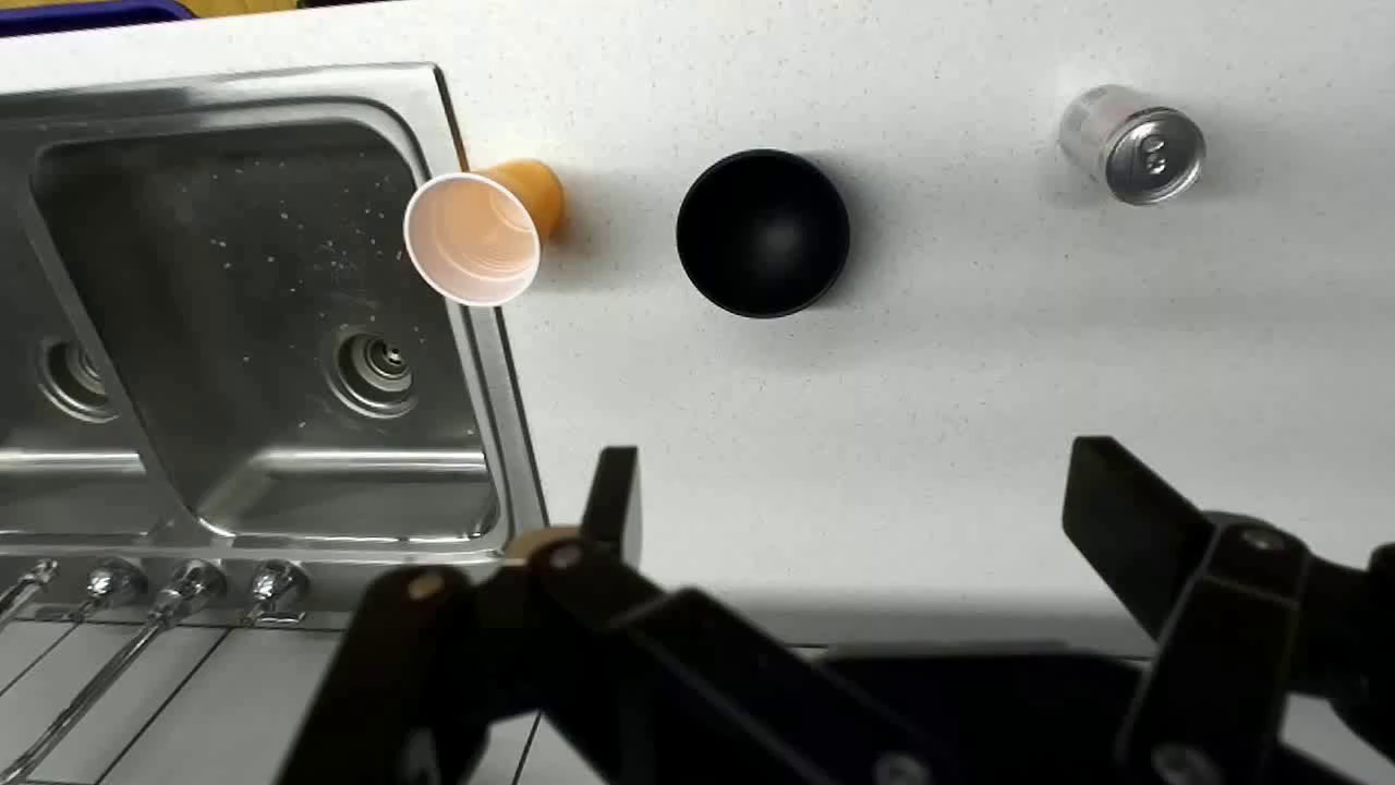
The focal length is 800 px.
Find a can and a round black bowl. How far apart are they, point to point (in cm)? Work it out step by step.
Can: pixel (1130, 140), depth ≈ 46.2 cm
Round black bowl: pixel (763, 214), depth ≈ 59.8 cm
Gap across the image ≈ 20.2 cm
Depth gap = 59.8 − 46.2 = 13.6 cm
Distance = √(gap across the image² + depth gap²) = √(20.2² + 13.6²) = 24.4 cm
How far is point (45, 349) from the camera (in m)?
0.842
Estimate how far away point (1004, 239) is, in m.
0.598
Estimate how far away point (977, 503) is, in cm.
71.0
